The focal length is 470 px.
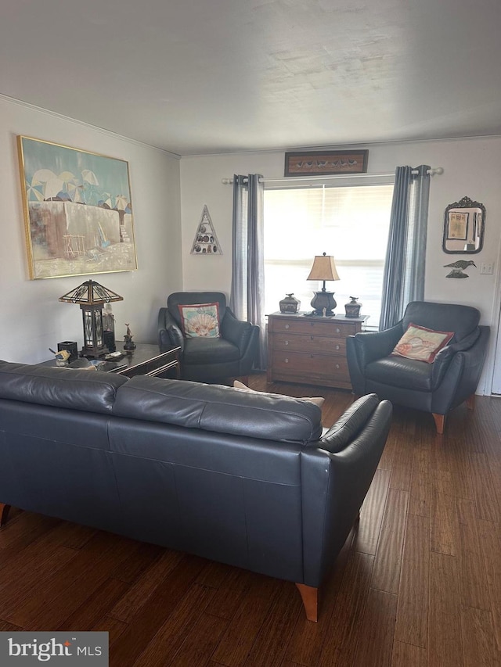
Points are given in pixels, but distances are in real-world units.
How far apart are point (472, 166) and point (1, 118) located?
383 centimetres

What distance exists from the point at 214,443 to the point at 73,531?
112 cm

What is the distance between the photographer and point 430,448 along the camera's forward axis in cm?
330

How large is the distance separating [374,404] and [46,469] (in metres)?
1.47

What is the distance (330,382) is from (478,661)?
3.06 meters

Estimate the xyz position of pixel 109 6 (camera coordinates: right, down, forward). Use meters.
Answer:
(-0.57, -1.32, 1.88)

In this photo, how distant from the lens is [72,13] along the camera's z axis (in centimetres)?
194

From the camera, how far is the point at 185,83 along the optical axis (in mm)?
2777

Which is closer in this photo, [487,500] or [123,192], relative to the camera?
[487,500]

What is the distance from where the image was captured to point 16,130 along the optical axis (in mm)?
3219

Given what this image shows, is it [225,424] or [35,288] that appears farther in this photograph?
[35,288]

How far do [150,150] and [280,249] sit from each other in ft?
5.48

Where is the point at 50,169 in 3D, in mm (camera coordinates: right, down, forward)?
(-1491, -1225, 3482)

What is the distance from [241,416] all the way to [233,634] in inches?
31.3

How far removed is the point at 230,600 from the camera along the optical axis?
6.06 ft

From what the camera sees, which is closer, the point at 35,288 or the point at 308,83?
the point at 308,83

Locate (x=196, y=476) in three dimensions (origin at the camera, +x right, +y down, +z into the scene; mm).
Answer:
(-203, 534, 1742)

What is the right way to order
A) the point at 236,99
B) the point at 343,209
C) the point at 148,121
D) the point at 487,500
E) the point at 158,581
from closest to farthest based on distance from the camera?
the point at 158,581 → the point at 487,500 → the point at 236,99 → the point at 148,121 → the point at 343,209

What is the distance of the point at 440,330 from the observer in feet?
13.7

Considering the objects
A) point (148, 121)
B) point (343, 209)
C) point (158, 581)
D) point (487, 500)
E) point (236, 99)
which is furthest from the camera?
point (343, 209)

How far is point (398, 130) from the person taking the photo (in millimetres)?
3986

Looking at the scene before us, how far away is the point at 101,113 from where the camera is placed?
11.4 ft

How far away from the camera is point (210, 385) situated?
6.07 feet
